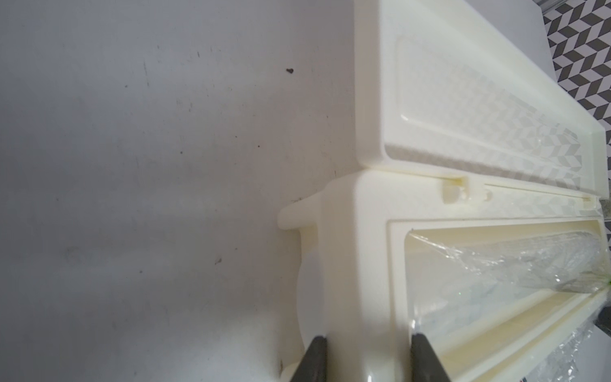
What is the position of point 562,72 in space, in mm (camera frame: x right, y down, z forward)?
(584, -252, 536)

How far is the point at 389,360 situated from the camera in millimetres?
75

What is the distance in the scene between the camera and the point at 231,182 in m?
0.133

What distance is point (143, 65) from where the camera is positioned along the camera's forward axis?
0.122 metres

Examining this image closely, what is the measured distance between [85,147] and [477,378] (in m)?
0.182

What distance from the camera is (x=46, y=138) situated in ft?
0.345

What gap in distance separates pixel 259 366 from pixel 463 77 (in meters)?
0.162

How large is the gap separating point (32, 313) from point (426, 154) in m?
0.148

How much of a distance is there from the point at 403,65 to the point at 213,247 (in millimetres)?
110

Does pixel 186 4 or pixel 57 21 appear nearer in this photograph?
pixel 57 21

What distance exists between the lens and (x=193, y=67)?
131 millimetres

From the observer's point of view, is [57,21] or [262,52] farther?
[262,52]

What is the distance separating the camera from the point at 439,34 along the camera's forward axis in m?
0.117

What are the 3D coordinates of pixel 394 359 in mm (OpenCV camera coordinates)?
(25, 44, 75)

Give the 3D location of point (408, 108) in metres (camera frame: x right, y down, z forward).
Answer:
(0.045, -0.034, 0.112)

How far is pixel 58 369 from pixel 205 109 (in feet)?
0.327

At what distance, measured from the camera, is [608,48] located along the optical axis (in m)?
0.473

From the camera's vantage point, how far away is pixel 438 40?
0.384 feet

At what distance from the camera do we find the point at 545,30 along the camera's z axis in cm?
53.6

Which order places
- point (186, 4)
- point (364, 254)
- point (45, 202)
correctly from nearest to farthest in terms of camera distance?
point (364, 254), point (45, 202), point (186, 4)

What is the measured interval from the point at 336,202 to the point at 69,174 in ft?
0.313

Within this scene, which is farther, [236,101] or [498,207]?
[236,101]

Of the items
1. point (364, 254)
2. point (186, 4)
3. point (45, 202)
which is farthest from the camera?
point (186, 4)
